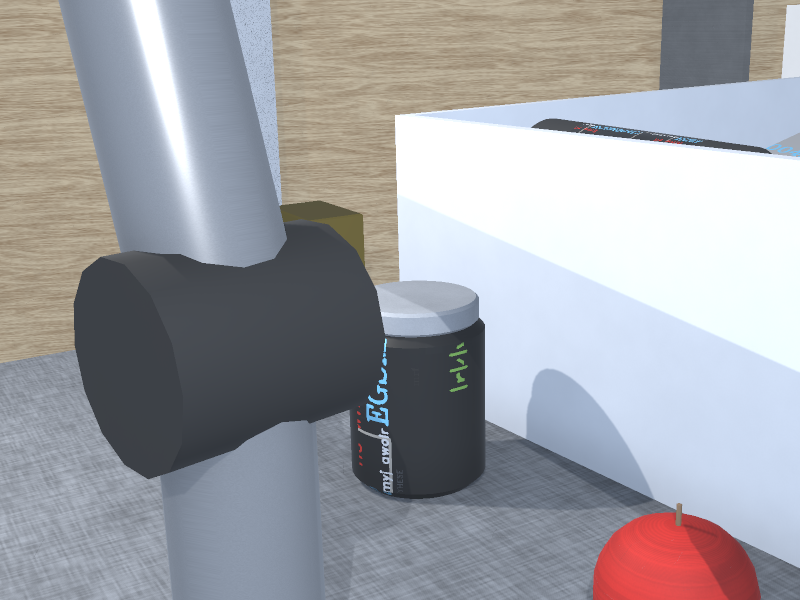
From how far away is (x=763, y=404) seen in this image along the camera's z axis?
55.0 centimetres

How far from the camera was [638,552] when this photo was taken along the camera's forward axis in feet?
1.48

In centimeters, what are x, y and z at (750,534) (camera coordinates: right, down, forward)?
(19.9, 13.3, 57.3)

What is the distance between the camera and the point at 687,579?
43.5 cm

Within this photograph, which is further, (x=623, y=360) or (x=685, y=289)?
(x=623, y=360)

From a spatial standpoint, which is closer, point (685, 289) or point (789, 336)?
point (789, 336)

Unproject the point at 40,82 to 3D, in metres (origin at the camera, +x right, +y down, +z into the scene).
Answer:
(-1.175, -0.711, 3.302)

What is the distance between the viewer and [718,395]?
57.5 centimetres

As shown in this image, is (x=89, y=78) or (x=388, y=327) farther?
(x=388, y=327)

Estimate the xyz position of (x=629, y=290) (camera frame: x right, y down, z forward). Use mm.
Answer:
(140, -6, 616)

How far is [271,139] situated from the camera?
2786 millimetres

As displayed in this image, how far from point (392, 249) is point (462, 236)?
285.0 cm

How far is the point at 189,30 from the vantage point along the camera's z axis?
34.2 centimetres

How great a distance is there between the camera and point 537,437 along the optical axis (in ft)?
2.34

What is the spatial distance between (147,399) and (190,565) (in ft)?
0.24

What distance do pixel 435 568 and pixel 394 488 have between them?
0.08 metres

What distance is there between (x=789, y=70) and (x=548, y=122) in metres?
0.73

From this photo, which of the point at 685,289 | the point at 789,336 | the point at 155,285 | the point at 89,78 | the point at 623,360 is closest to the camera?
the point at 155,285

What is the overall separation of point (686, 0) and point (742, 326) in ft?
10.03

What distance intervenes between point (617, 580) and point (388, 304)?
0.24 meters

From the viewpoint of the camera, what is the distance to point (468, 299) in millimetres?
633

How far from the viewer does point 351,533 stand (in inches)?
23.62

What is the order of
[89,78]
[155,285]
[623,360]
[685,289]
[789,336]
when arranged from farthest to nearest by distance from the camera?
1. [623,360]
2. [685,289]
3. [789,336]
4. [89,78]
5. [155,285]
